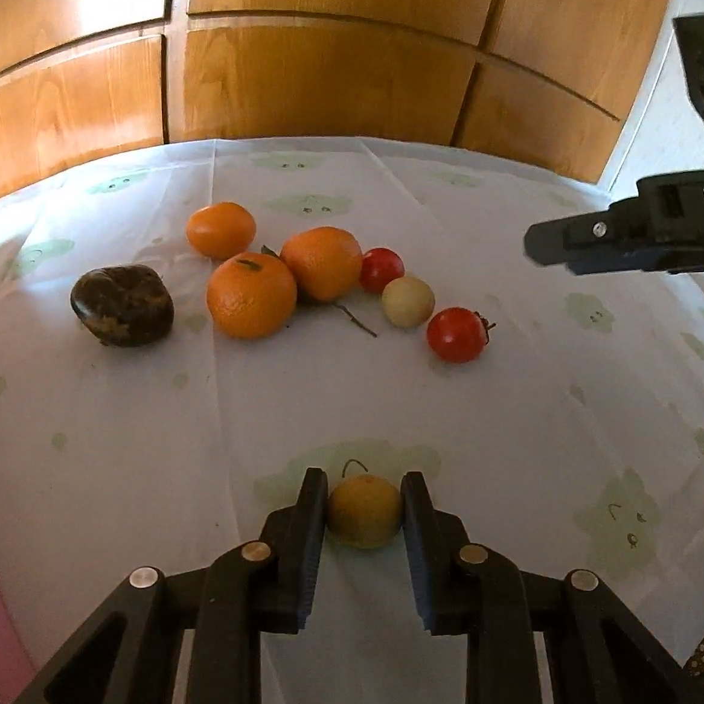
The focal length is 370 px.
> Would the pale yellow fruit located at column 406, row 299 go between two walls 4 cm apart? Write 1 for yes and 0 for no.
1
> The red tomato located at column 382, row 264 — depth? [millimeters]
184 mm or so.
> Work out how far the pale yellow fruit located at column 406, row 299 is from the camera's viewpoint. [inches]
I'd say 6.8 in.
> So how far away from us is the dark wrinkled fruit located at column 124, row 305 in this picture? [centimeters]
Maybe 12.6 cm.
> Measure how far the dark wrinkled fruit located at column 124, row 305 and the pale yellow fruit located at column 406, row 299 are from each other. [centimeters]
Around 12.6 cm.
